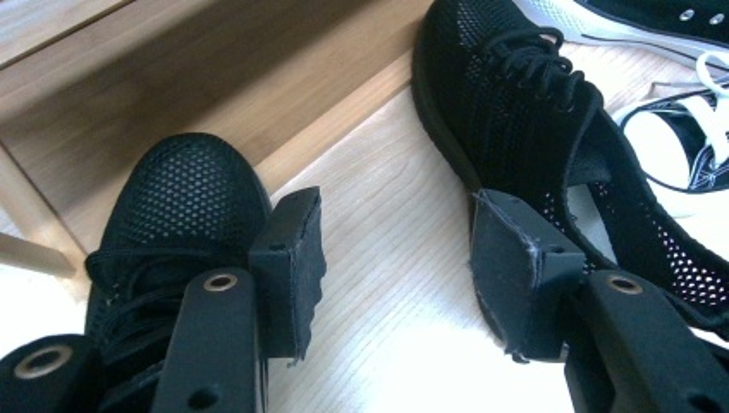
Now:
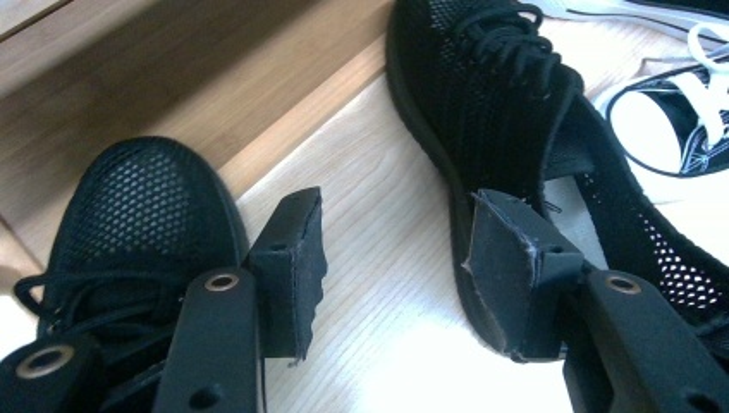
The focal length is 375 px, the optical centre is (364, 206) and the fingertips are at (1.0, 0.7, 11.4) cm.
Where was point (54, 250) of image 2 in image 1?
[106, 232]
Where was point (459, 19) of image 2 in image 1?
[486, 38]
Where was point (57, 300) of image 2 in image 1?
[115, 276]
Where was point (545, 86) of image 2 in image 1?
[570, 100]
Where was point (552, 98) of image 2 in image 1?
[576, 112]
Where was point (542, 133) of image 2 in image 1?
[565, 143]
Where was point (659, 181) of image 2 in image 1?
[669, 196]
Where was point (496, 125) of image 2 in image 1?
[521, 135]
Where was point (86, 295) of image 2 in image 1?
[144, 272]
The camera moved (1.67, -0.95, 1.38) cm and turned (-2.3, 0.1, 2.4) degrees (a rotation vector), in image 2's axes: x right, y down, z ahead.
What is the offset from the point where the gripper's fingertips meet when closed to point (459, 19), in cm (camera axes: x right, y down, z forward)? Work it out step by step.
In image 1: (486, 38)
Lens distortion: small
Corrected for the turn = (486, 38) rotated by (2.3, -0.1, -2.4) degrees = (480, 15)
Parallax in x = 480 - 459 = 21 px
Pixels from centre = 480 - 364 = 116 px
Depth = (focal length × move right - pixels from centre × move ahead) / parallax = (375 × 1.67 - 116 × 1.38) / 21 = (626.25 - 160.08) / 21 = 466.17 / 21 = 22.2 cm
Right of the camera ≈ 5.7 cm
Down from the camera ≈ -11.2 cm
Offset = (right, down, depth) - fingertips = (5.7, -11.2, 22.2) - (1.0, 0.7, 11.4) = (4.7, -11.9, 10.8) cm
Between the fingers? no
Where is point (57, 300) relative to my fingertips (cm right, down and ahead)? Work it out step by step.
In image 1: (115, 276)
Lens distortion: small
Corrected for the turn = (115, 276) rotated by (2.3, -0.1, -2.4) degrees = (119, 271)
Parallax in x = 119 - 57 = 62 px
Pixels from centre = 119 - 364 = -245 px
Depth = (focal length × move right - pixels from centre × move ahead) / parallax = (375 × 1.67 - (-245) × 1.38) / 62 = (626.25 - (-338.1)) / 62 = 964.35 / 62 = 15.6 cm
Right of the camera ≈ -13.0 cm
Down from the camera ≈ 3.9 cm
Offset = (right, down, depth) - fingertips = (-13.0, 3.9, 15.6) - (1.0, 0.7, 11.4) = (-14.0, 3.2, 4.2) cm
Between the fingers? no
